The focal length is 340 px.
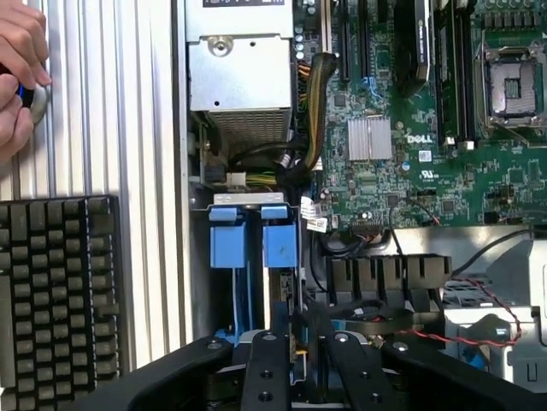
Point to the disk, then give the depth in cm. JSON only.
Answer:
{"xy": [281, 241], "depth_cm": 21.6}

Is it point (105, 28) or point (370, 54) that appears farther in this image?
point (105, 28)

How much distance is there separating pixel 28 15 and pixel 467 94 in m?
0.464

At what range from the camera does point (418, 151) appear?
0.354m

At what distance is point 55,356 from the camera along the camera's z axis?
13.48 inches

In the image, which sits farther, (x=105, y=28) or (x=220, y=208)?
(x=105, y=28)

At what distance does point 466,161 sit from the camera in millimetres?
354

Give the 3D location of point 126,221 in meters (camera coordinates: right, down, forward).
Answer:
(-0.166, 0.014, 0.378)

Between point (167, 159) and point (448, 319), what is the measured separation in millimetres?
319

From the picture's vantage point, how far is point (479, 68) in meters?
0.352

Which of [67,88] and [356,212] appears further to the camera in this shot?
[67,88]

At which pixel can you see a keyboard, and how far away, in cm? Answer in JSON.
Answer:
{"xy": [51, 292], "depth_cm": 34.4}

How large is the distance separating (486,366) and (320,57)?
0.862 ft

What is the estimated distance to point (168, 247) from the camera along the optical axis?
14.90 inches

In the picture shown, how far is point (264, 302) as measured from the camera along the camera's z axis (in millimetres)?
224

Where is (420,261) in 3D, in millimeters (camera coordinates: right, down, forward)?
(123, 44, 280)

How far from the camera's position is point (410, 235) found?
1.189 ft

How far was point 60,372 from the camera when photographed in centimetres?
34.0

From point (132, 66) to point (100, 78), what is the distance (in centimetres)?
3.9
